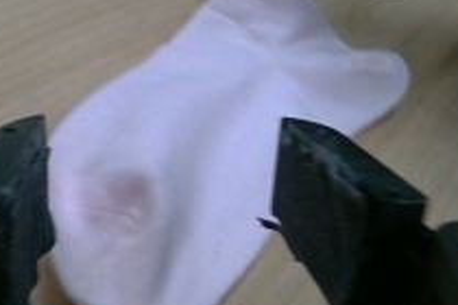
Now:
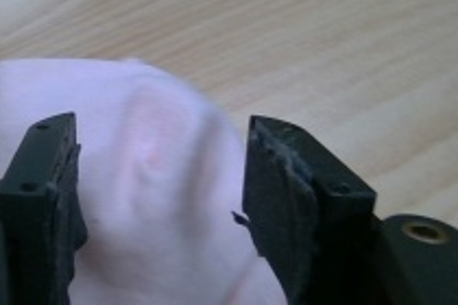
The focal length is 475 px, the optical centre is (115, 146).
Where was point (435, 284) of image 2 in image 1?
on the gripper
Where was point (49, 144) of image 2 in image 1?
on the gripper
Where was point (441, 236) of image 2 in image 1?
on the gripper
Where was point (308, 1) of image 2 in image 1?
out of view
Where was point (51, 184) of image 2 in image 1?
on the gripper
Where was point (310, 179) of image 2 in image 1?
on the gripper
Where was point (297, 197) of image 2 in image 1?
on the gripper
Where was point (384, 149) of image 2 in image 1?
out of view
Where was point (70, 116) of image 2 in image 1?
on the gripper
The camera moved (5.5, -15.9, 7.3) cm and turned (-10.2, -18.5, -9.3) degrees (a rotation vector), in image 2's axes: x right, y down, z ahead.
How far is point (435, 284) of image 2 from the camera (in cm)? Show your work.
Match in image 1: it moves with the camera, so can't triangulate
Depth by eye: about 5.8 cm
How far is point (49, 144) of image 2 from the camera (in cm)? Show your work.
Match in image 1: it moves with the camera, so can't triangulate
Depth by eye: about 9.0 cm
